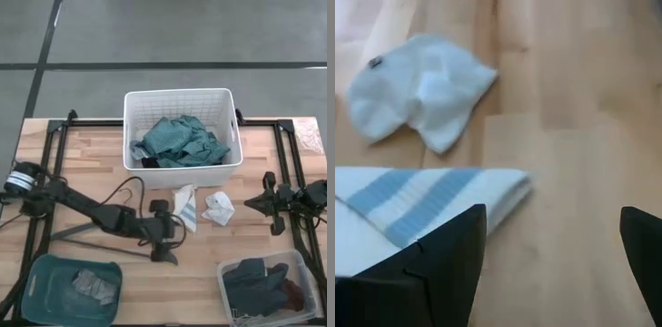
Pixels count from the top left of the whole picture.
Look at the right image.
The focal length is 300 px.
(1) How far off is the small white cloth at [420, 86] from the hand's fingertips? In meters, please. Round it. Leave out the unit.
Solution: 0.16
